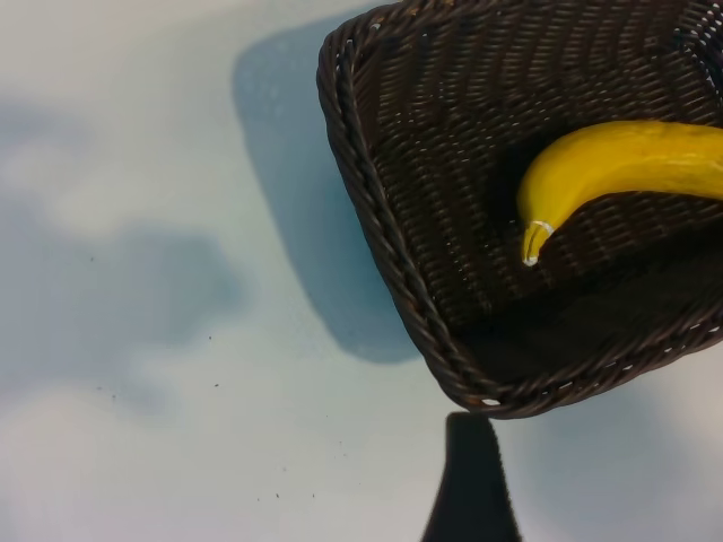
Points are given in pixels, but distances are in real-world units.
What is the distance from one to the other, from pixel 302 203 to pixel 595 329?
0.189m

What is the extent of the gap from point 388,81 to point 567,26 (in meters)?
0.123

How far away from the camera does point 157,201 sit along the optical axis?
1.170 feet

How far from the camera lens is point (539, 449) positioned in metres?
0.366

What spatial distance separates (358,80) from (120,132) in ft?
0.519

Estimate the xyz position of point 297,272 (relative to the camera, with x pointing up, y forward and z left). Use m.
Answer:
(-0.010, 0.363, 0.044)

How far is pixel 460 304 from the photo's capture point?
364 millimetres

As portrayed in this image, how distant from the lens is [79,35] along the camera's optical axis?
14.62 inches

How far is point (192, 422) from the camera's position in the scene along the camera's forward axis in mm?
331

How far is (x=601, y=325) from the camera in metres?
0.317

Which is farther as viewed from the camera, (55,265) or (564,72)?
(564,72)

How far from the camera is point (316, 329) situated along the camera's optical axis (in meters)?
0.357

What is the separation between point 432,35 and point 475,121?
3.50 inches

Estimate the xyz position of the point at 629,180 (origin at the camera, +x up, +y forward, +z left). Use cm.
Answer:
(4.8, 37.1, -16.5)

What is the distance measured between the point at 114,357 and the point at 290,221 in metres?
0.128

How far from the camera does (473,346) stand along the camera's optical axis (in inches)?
13.37

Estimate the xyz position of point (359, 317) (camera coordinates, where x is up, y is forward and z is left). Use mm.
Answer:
(-39, 364, 5)

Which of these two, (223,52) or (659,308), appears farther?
(223,52)

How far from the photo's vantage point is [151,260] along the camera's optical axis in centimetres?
34.8

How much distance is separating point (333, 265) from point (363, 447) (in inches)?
4.36
